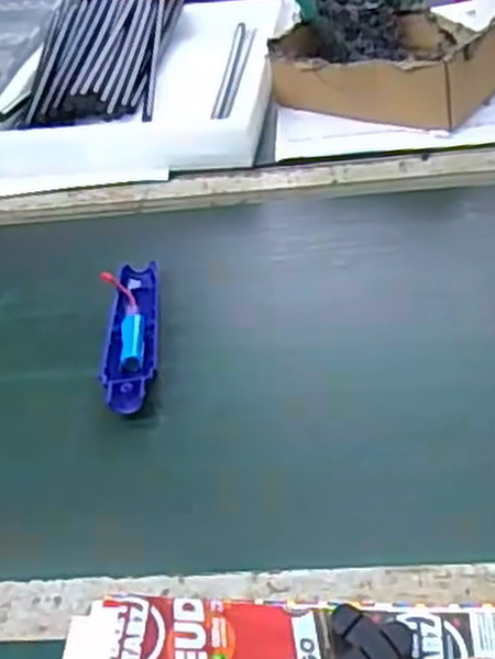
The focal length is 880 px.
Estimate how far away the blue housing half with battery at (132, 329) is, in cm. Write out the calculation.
Edges: (130, 264), (128, 417)
True size ≈ 11.5 cm
Apparent size = √((130 − 128)² + (417 − 264)²) = 153 px
Distance from the camera = focal length × true size / apparent size = 880 × 11.5 / 153 = 66.1 cm
